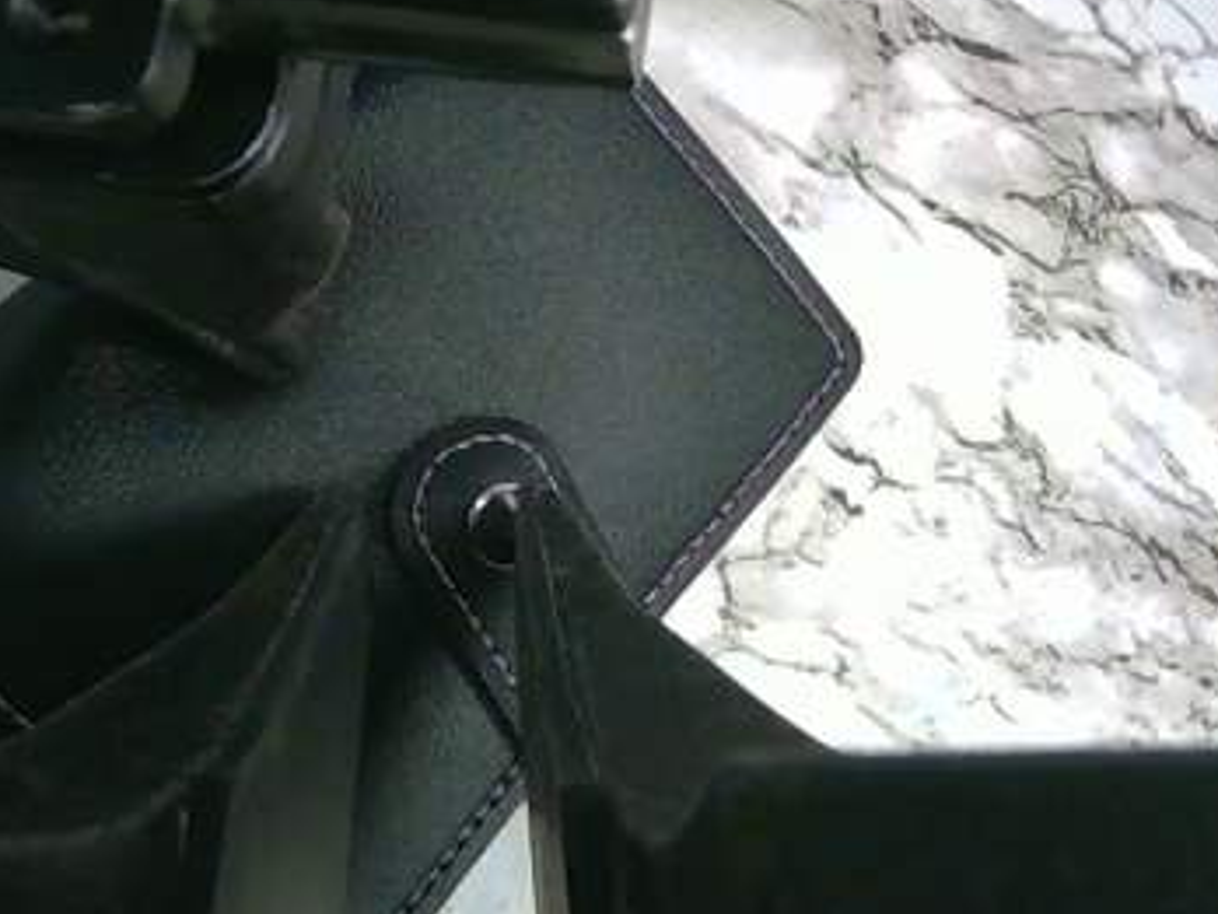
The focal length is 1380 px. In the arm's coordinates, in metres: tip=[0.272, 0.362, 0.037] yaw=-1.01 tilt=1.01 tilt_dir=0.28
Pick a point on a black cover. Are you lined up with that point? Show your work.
Black cover: at (561, 267)
Going straight down, the gripper lands at: (425, 523)
Gap right in the picture ≈ 0.019 m
Gap up in the picture ≈ 0.030 m
Picture right, in the arm's axes = (cos(yaw), sin(yaw)) = (cos(-1.01), sin(-1.01)) = (0.532, -0.847)
Picture up, in the arm's axes = (-sin(yaw), cos(yaw)) = (0.847, 0.532)
Move = gap right × picture right + gap up × picture up = 0.019 × (0.532, -0.847) + 0.030 × (0.847, 0.532) = (0.036, 0.000) m
New position = tip + move = (0.272, 0.362) + (0.036, 0.000) = (0.308, 0.362) m
Distance to move = √(0.036² + 0.000²) = 0.036 m
Lined up (within 0.02 m)? 0.036 ≥ 0.02, so no
